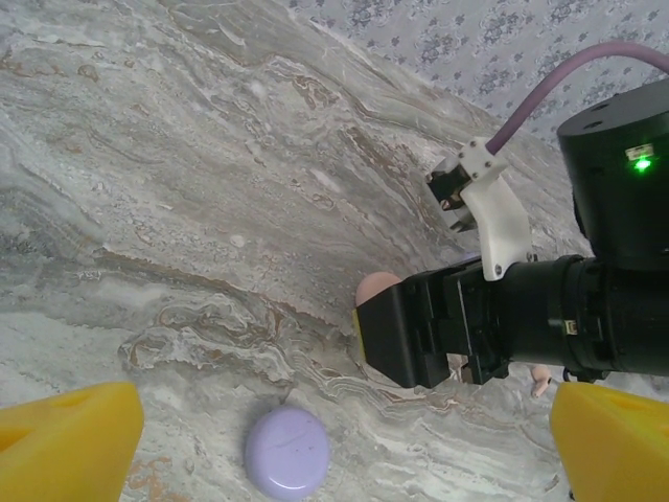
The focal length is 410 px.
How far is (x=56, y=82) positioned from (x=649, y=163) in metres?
0.349

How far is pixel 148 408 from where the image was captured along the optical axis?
220 mm

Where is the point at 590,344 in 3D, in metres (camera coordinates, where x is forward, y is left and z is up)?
(0.191, -0.117, -0.044)

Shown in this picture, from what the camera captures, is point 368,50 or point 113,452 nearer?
point 113,452

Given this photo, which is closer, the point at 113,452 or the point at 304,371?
the point at 113,452

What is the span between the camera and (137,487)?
0.201 meters

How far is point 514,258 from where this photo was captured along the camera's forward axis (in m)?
0.234

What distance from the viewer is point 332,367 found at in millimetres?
288

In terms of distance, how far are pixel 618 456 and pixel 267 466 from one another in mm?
189

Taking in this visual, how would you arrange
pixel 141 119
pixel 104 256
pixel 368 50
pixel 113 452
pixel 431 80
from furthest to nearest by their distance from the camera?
1. pixel 431 80
2. pixel 368 50
3. pixel 141 119
4. pixel 104 256
5. pixel 113 452

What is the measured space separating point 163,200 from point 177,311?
82mm

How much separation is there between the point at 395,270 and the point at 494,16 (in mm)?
401

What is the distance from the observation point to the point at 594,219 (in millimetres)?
165

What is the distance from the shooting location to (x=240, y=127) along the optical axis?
0.354m

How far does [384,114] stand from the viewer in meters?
0.481

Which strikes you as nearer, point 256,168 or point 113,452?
point 113,452

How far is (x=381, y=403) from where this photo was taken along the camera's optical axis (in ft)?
0.964

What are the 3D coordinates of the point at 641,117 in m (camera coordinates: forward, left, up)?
(0.139, -0.103, 0.046)

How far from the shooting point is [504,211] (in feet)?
0.761

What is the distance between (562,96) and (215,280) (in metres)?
0.649

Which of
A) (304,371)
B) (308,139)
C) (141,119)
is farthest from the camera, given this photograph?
(308,139)

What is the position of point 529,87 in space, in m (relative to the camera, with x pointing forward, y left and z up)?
(0.638, -0.298, 0.258)

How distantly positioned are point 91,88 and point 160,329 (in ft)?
0.623
